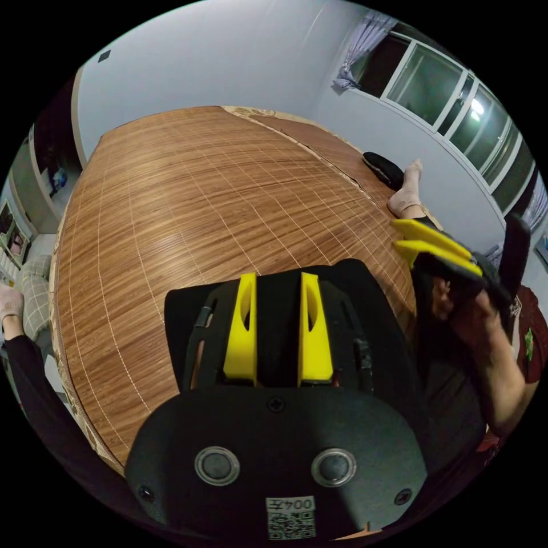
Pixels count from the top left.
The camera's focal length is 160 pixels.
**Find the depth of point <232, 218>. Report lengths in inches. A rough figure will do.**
Approximately 11in.

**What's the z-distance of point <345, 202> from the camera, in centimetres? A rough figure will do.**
Roughly 43cm from the viewpoint.

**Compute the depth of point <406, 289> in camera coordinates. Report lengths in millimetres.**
It's 347mm away.

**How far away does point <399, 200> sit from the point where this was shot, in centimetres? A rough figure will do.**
Maybe 51cm.

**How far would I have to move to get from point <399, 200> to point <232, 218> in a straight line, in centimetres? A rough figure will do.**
Close to 68cm.

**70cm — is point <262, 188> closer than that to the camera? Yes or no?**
Yes

